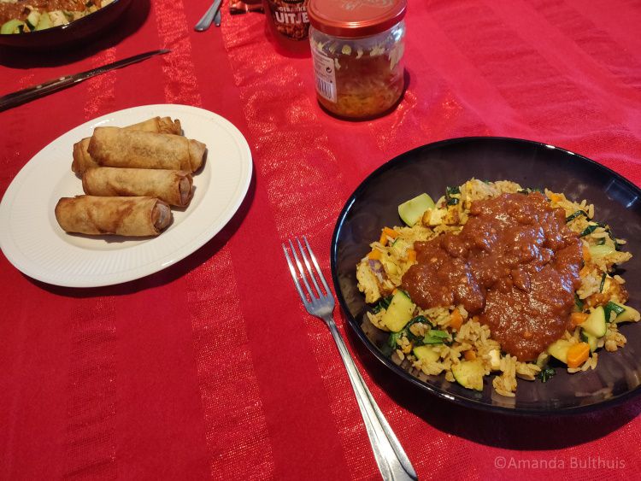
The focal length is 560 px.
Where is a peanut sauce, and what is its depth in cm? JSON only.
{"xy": [505, 271], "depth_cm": 36.3}
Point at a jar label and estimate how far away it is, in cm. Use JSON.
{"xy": [325, 75], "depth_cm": 48.5}
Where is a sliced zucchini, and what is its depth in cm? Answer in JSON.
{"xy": [398, 312], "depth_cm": 35.8}
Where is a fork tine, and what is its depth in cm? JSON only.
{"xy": [302, 272], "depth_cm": 41.2}
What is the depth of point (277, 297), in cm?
40.8
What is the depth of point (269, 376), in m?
0.37
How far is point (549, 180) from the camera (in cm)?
41.8
